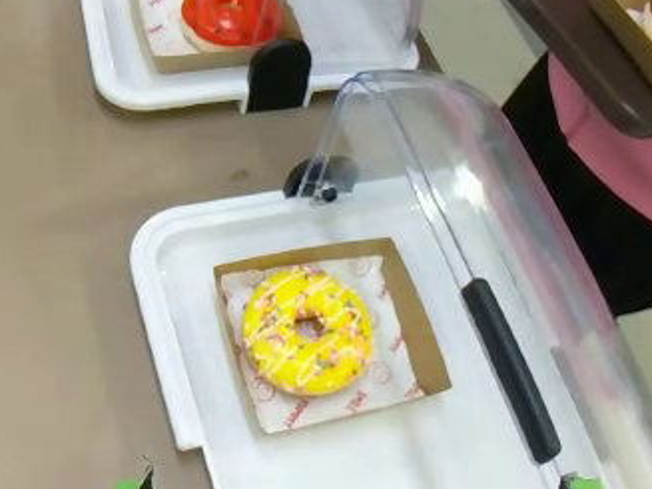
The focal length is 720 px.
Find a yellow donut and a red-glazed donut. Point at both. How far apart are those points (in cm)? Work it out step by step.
Yellow donut: pixel (308, 324), depth ≈ 50.0 cm
Red-glazed donut: pixel (228, 10), depth ≈ 63.0 cm
Offset in the image plane ≈ 29.6 cm
Depth offset = 63.0 - 50.0 = 13.0 cm
Total distance = √(offset in the image plane² + depth offset²) = √(29.6² + 13.0²) = 32.3 cm
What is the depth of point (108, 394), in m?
0.477
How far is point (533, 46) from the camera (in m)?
2.249
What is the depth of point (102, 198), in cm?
54.6
